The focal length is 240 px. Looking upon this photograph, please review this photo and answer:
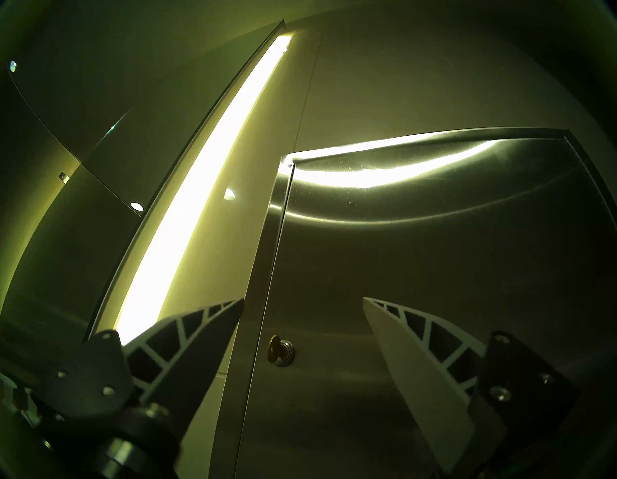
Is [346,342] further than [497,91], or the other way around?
[497,91]

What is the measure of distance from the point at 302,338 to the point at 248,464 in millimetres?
113

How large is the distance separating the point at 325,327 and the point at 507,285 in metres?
0.16

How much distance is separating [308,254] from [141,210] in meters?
0.24

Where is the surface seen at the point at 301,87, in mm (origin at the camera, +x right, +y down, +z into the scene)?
(-6, -334, 497)

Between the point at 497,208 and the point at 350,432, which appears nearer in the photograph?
the point at 350,432

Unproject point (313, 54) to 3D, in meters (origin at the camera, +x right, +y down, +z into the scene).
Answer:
(0.025, -0.524, 0.616)

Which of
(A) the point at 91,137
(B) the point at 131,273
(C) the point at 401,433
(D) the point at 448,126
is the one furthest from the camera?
(A) the point at 91,137

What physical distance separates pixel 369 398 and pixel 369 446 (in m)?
0.03

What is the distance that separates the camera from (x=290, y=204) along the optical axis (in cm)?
30.0

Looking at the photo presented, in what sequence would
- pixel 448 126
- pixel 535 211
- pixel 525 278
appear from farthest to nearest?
pixel 448 126 > pixel 535 211 > pixel 525 278

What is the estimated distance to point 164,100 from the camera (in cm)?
65.8

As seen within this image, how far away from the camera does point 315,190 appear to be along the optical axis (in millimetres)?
300

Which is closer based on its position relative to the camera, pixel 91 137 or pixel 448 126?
pixel 448 126

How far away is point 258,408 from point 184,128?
0.47m

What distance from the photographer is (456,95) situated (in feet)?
1.11

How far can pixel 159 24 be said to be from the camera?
3.367ft

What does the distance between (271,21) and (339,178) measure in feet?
4.37

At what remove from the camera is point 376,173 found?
0.28 meters

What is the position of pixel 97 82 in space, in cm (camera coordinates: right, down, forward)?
(-137.6, -103.0, 120.5)

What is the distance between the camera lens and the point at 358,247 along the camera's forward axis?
0.24 meters

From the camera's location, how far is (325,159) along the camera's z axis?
1.079 ft

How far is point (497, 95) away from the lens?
12.32 inches
